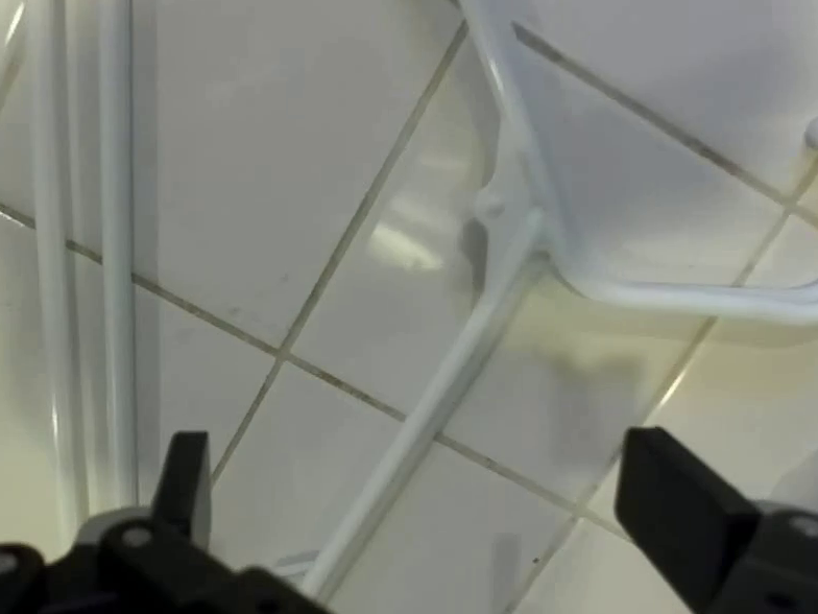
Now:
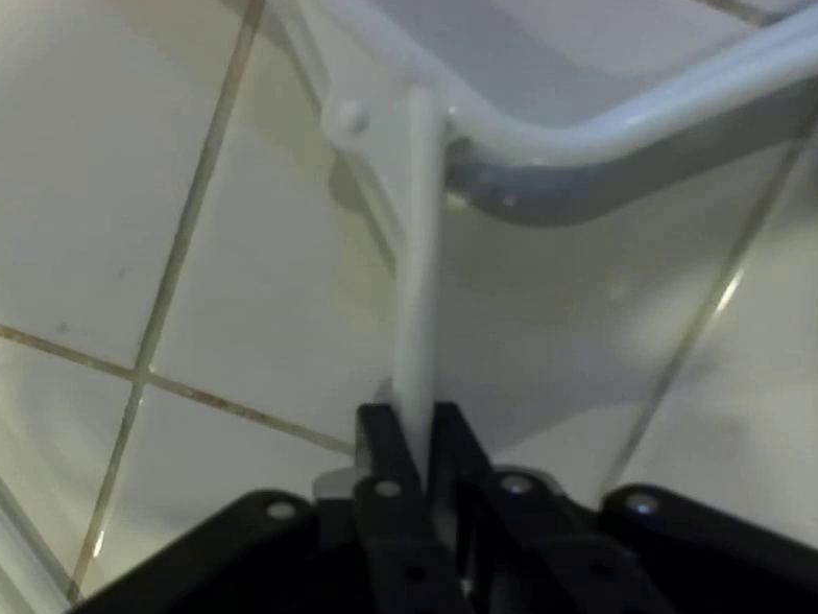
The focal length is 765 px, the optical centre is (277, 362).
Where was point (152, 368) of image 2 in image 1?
[292, 349]
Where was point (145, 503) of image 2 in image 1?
[264, 452]
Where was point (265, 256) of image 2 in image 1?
[392, 280]
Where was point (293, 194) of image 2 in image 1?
[420, 240]
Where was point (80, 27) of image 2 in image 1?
[297, 102]
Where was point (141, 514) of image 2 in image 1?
[258, 459]
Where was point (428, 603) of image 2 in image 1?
on the gripper
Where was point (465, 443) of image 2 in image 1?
on the gripper
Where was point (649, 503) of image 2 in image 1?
on the gripper
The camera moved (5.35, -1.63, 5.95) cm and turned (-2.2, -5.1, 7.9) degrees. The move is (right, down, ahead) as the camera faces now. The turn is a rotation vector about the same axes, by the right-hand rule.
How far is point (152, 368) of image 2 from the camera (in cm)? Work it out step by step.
Match in image 1: (292, 349)
Lens distortion: small
Without the rotation = (292, 349) rotated by (2.2, 5.1, -7.9) degrees = (356, 313)
Parallax in x = 356 - 152 = 204 px
Pixels from centre = 356 - 277 = 79 px
Depth = (focal length * move right - pixels from centre * move ahead) / parallax = (765 * 5.35 - 79 * 5.95) / 204 = (4092.75 - 470.05) / 204 = 3622.7 / 204 = 17.8 cm
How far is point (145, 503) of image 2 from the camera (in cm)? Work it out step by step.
Match in image 1: (264, 452)
Lens distortion: small
Without the rotation = (264, 452) rotated by (2.2, 5.1, -7.9) degrees = (342, 419)
Parallax in x = 342 - 145 = 197 px
Pixels from centre = 342 - 277 = 65 px
Depth = (focal length * move right - pixels from centre * move ahead) / parallax = (765 * 5.35 - 65 * 5.95) / 197 = (4092.75 - 386.75) / 197 = 3706 / 197 = 18.8 cm
